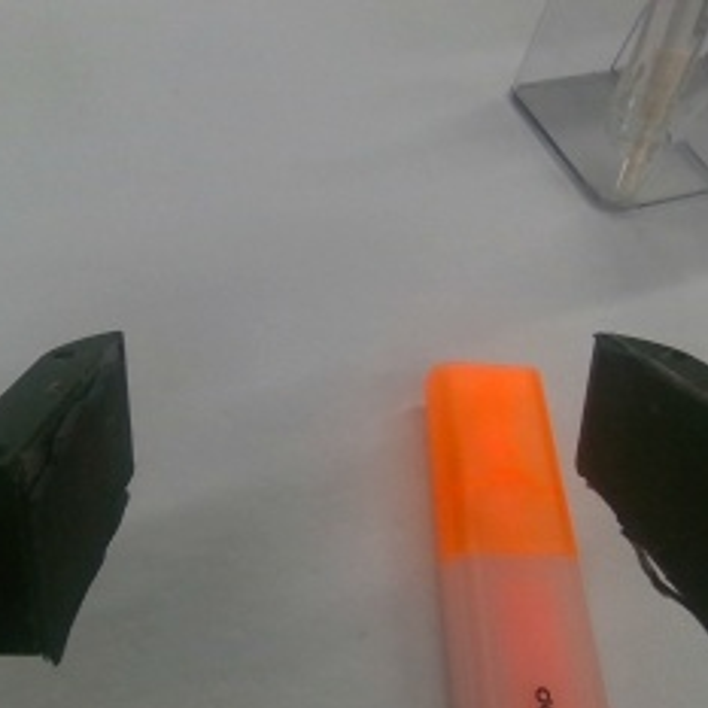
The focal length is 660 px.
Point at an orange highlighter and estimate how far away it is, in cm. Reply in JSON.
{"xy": [515, 612], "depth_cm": 11.2}
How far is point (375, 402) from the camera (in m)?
0.15
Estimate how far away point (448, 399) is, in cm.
13.4
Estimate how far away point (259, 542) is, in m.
0.13
